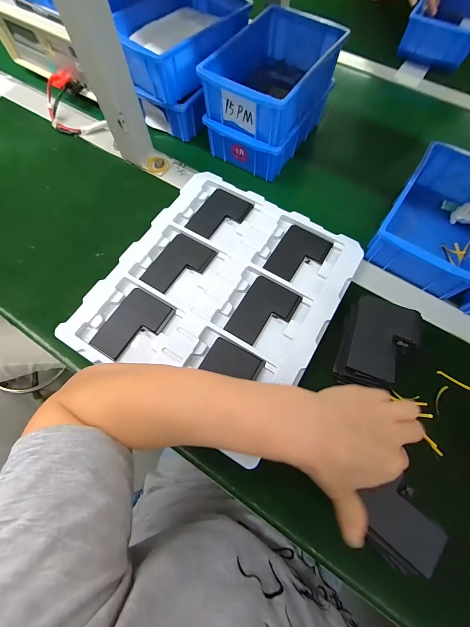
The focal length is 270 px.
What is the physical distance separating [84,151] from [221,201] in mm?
268

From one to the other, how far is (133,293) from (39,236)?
0.183 metres

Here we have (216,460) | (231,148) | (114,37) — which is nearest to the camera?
(216,460)

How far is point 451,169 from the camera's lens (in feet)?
1.336

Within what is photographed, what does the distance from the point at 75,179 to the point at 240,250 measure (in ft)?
0.999

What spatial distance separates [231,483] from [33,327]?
31.3 centimetres

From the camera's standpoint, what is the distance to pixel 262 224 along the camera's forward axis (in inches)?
15.35

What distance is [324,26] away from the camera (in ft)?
1.308

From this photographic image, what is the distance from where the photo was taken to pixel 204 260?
375 mm

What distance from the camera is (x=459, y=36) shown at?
0.519 meters

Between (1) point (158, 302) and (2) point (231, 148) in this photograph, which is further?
(2) point (231, 148)

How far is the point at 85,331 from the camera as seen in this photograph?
1.094 ft

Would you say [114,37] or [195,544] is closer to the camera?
[195,544]

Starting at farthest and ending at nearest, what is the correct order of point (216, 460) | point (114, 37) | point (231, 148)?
1. point (231, 148)
2. point (114, 37)
3. point (216, 460)

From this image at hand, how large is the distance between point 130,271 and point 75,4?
288 mm

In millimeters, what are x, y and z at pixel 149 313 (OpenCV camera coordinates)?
(-109, 0, 345)

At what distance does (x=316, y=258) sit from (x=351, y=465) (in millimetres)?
263

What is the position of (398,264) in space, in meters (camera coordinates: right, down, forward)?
(0.218, -0.066, 0.361)

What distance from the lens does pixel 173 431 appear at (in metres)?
0.212

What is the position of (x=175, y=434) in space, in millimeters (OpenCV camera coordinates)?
(-47, 95, 212)

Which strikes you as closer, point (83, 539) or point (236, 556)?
point (83, 539)

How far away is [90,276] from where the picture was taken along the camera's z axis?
383 millimetres

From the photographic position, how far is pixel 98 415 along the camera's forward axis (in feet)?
0.709
